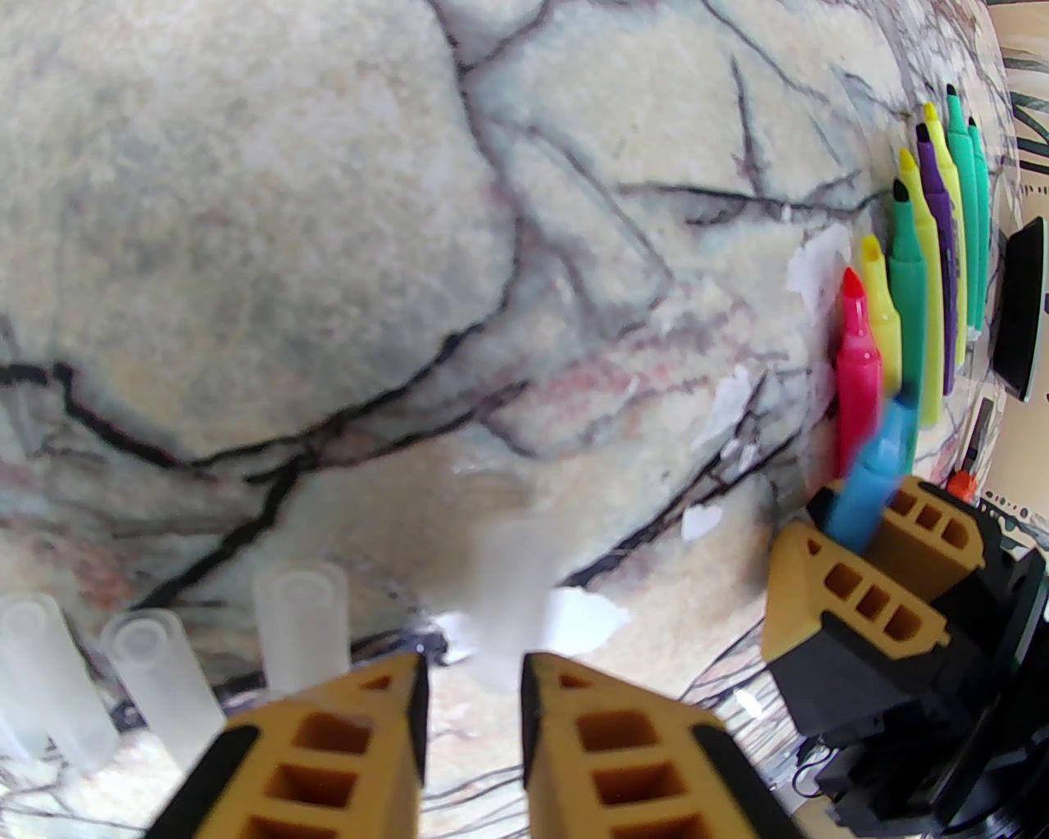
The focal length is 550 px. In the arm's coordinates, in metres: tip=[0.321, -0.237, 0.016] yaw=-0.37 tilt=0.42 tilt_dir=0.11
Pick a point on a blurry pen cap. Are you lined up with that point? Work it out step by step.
Blurry pen cap: pixel (512, 574)
Spot straight below the gripper: (430, 627)
Error right in the picture ≈ 0.017 m
Error up in the picture ≈ 0.008 m
Picture right, in the arm's axes = (cos(yaw), sin(yaw)) = (cos(-0.37), sin(-0.37)) = (0.932, -0.362)
Picture up, in the arm's axes = (-sin(yaw), cos(yaw)) = (0.362, 0.932)
Move = error right × picture right + error up × picture up = 0.017 × (0.932, -0.362) + 0.008 × (0.362, 0.932) = (0.019, 0.001) m
Target = tip + move = (0.321, -0.237) + (0.019, 0.001) = (0.340, -0.236) m
Distance to move = √(0.019² + 0.001²) = 0.019 m
Lined up (within 0.02 m)? 0.019 < 0.02, so yes
